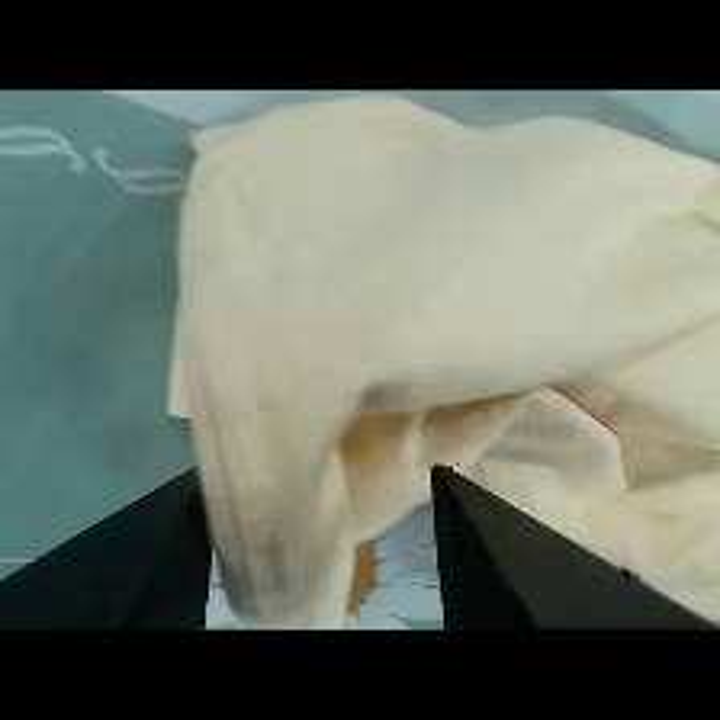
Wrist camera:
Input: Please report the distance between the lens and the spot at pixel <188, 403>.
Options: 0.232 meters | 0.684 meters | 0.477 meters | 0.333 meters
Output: 0.232 meters
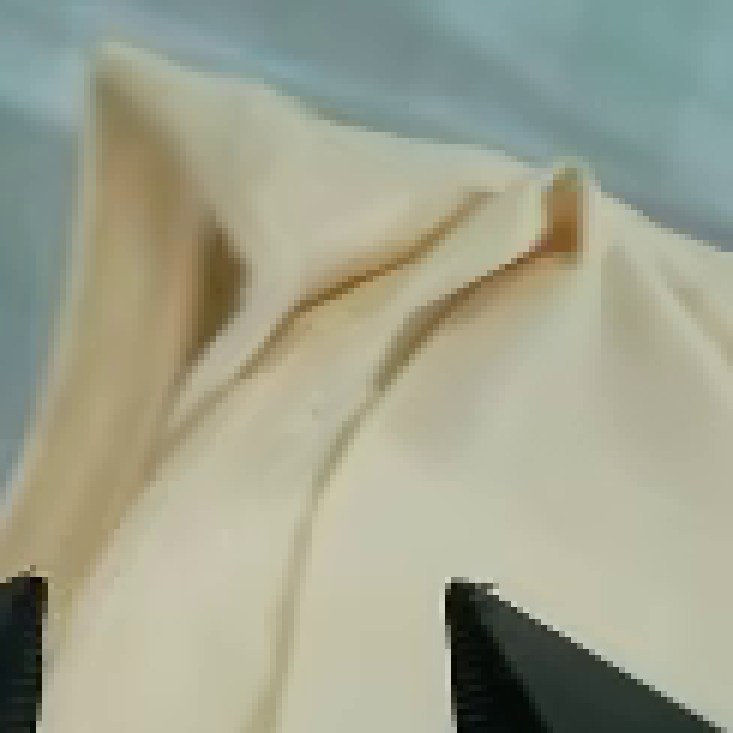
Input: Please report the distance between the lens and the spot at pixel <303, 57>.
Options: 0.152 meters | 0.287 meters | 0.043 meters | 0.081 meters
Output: 0.287 meters
